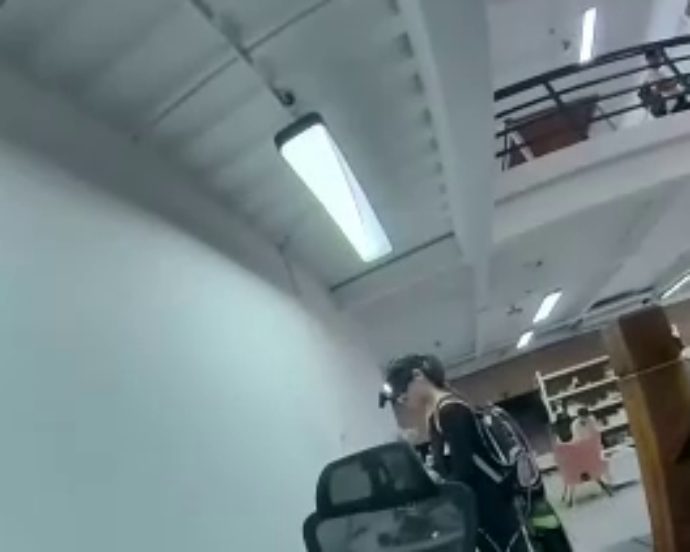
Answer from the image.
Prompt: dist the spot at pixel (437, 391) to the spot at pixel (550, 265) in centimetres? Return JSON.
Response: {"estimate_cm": 342.5}

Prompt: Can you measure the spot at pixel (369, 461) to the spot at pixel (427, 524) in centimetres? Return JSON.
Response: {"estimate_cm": 24.5}

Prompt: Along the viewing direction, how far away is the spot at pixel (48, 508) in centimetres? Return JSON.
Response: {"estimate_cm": 53.2}

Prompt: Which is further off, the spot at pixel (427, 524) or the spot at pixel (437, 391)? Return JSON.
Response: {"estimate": "spot at pixel (437, 391)"}

